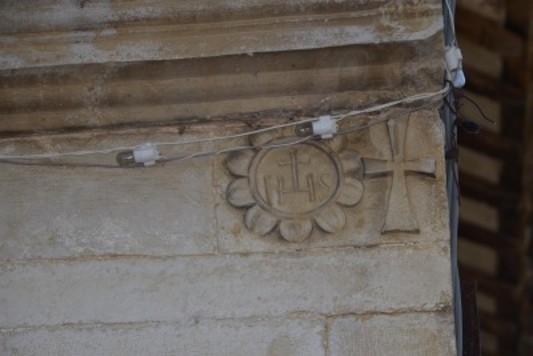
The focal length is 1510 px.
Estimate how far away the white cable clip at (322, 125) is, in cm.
349.0
